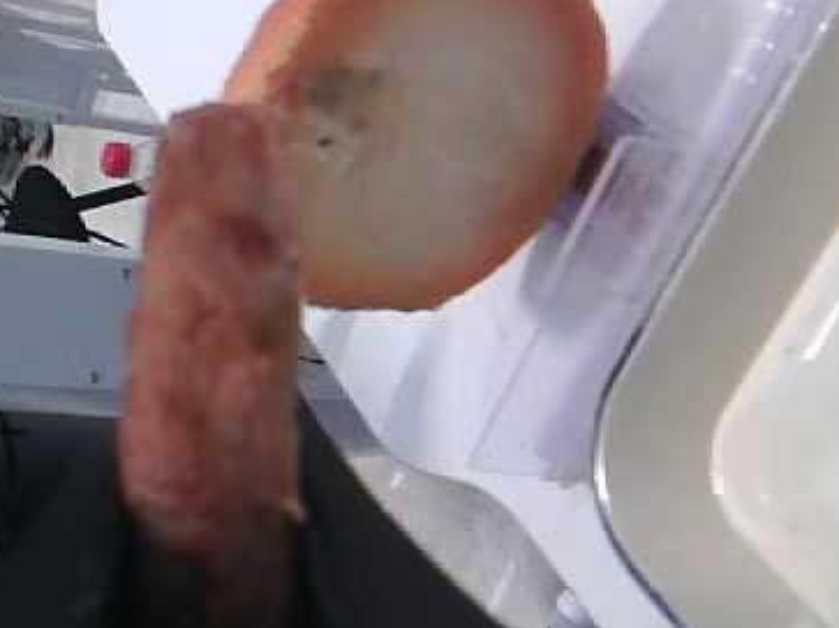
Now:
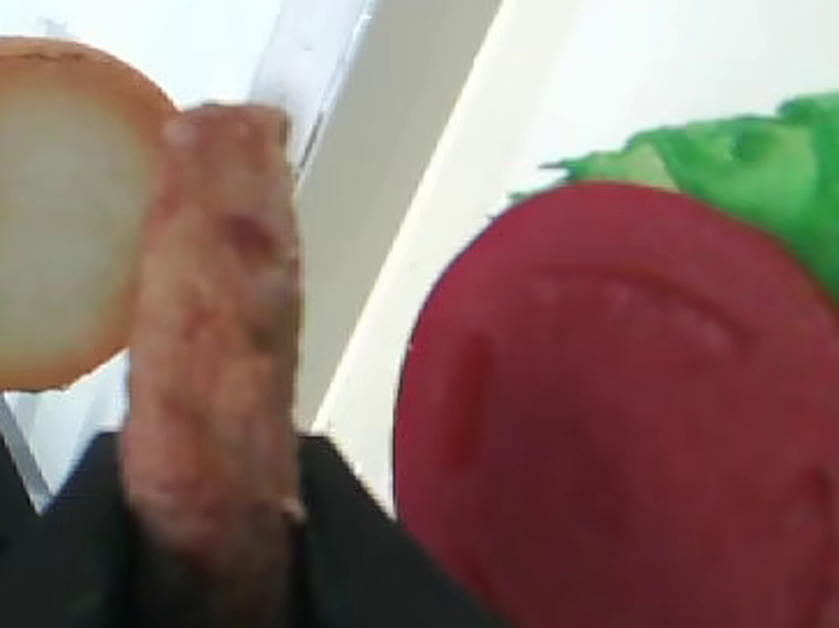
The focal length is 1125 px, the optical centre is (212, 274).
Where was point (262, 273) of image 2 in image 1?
moved
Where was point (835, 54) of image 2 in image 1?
out of view
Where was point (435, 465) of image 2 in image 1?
out of view
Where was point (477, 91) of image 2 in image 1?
out of view
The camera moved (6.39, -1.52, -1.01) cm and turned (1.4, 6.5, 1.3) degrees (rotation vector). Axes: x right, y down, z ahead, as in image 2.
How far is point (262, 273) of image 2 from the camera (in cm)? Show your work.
In image 1: it moved, so can't triangulate
Depth ~ 9.4 cm
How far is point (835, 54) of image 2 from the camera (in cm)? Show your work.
In image 1: out of view, so can't triangulate
Depth ~ 16.5 cm
